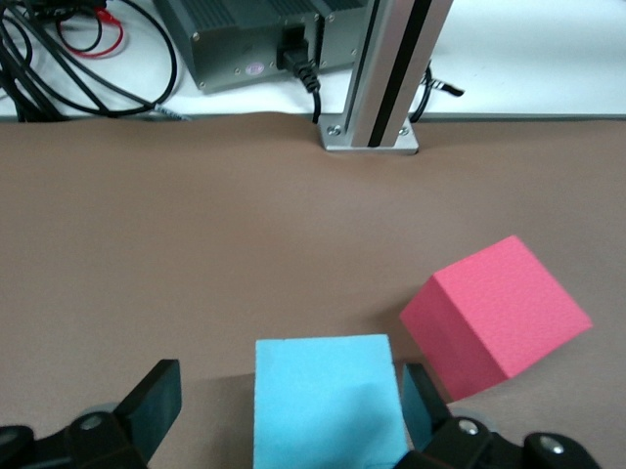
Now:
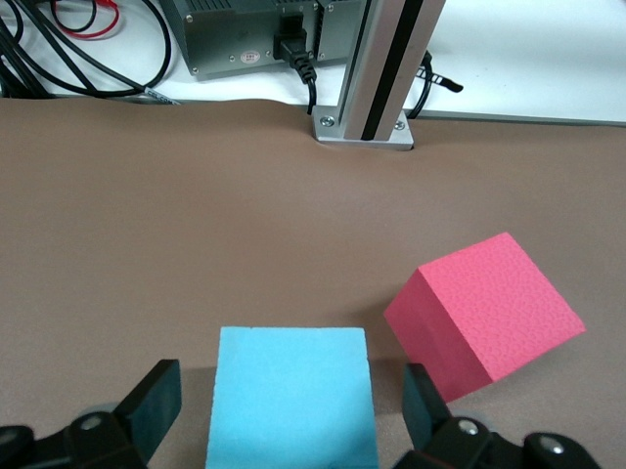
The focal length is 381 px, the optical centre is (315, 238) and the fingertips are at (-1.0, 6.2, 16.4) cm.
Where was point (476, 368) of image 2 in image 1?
[492, 367]
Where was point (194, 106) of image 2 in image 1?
[203, 120]
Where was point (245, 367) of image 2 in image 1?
[281, 377]
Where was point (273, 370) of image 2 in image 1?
[307, 378]
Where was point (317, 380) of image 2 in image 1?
[347, 385]
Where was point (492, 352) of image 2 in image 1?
[506, 351]
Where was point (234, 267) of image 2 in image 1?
[255, 277]
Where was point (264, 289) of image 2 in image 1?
[286, 297]
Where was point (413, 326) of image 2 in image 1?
[429, 328]
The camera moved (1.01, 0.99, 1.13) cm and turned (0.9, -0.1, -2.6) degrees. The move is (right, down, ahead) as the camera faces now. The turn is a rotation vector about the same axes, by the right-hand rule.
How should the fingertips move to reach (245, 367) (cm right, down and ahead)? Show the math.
Match in image 1: (281, 377)
Lens distortion: small
Corrected for the turn = (281, 377) rotated by (-0.9, 0.1, 2.6) degrees = (275, 382)
Parallax in x = 275 − 245 = 30 px
Pixels from centre = 275 − 315 = -40 px
Depth = (focal length × move right − pixels from centre × move ahead) ÷ parallax = (381 × 1.01 − (-40) × 1.13) ÷ 30 = (384.81 − (-45.2)) ÷ 30 = 430.01 ÷ 30 = 14.3 cm
Right of the camera = (x − centre x) × depth ÷ focal length = (245 − 315) × 14.3 ÷ 381 = -2.6 cm
Down from the camera = (y − centre y) × depth ÷ focal length = (367 − 238) × 14.3 ÷ 381 = 4.8 cm
From the fingertips = (right, down, depth) − fingertips = (-2.6, 4.8, 14.3) − (-1.0, 6.2, 16.4) = (-1.6, -1.4, -2.1) cm
If I closed now, would that point be between the fingertips? maybe
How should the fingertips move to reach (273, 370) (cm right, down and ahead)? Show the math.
Match in image 1: (307, 378)
Lens distortion: small
Corrected for the turn = (307, 378) rotated by (-0.9, 0.1, 2.6) degrees = (301, 384)
Parallax in x = 301 − 273 = 28 px
Pixels from centre = 301 − 315 = -14 px
Depth = (focal length × move right − pixels from centre × move ahead) ÷ parallax = (381 × 1.01 − (-14) × 1.13) ÷ 28 = (384.81 − (-15.82)) ÷ 28 = 400.63 ÷ 28 = 14.3 cm
Right of the camera = (x − centre x) × depth ÷ focal length = (273 − 315) × 14.3 ÷ 381 = -1.6 cm
Down from the camera = (y − centre y) × depth ÷ focal length = (370 − 238) × 14.3 ÷ 381 = 5.0 cm
From the fingertips = (right, down, depth) − fingertips = (-1.6, 5.0, 14.3) − (-1.0, 6.2, 16.4) = (-0.6, -1.2, -2.1) cm
If I closed now, would that point be between the fingertips? maybe
